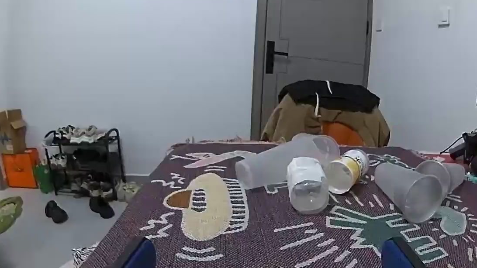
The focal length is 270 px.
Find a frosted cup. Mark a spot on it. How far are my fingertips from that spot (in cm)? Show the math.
Where the fingertips would meet: at (267, 229), depth ≈ 13.1 cm
Frosted cup: at (266, 168), depth ≈ 49.0 cm
Ahead = object depth - fingertip depth = 49.0 - 13.1 = 35.9 cm
Right of the fingertips ≈ -0.2 cm
Down from the fingertips ≈ -1.8 cm
Distance = √(ahead² + right² + down²) = √(35.9² + (-0.2)² + (-1.8)²) = 35.9 cm
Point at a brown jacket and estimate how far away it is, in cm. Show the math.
Location: (290, 119)
Opposite edges: (269, 117), (386, 123)
Size in the image = √((386 - 269)² + (123 - 117)²) = 117 px
True size ≈ 57.8 cm
Depth = focal length · true size / size in the image = 270 · 57.8 / 117 = 133.4 cm
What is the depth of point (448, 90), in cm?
108.7
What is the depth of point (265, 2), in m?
1.66
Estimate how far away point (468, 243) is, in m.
0.33
